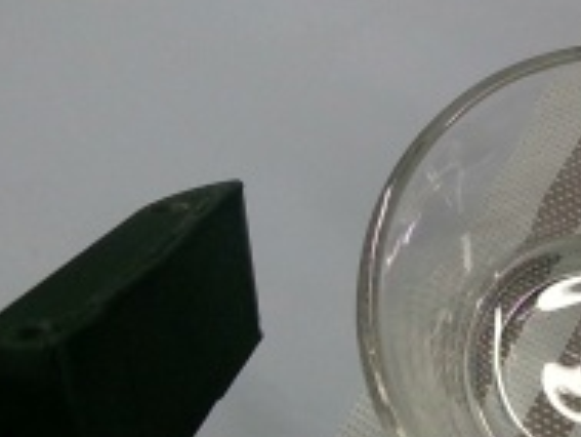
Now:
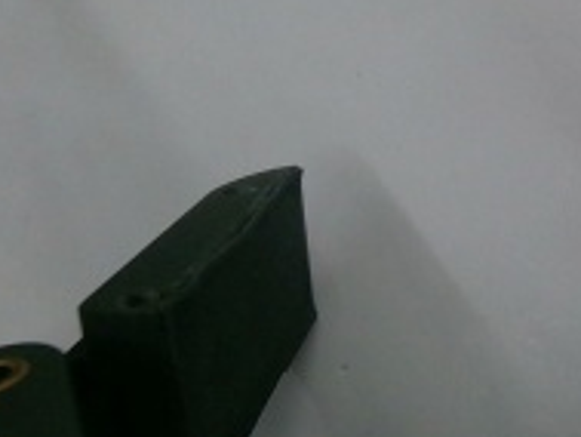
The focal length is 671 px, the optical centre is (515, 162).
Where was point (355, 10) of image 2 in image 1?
out of view
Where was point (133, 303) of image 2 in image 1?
on the gripper
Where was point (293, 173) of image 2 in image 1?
on the gripper
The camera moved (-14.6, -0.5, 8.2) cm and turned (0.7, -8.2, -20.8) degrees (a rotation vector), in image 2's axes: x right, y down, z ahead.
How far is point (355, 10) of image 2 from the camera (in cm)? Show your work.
In image 1: out of view, so can't triangulate
Depth by eye ≈ 12.7 cm
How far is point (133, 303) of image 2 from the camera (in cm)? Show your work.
In image 1: it moves with the camera, so can't triangulate
Depth by eye ≈ 6.0 cm
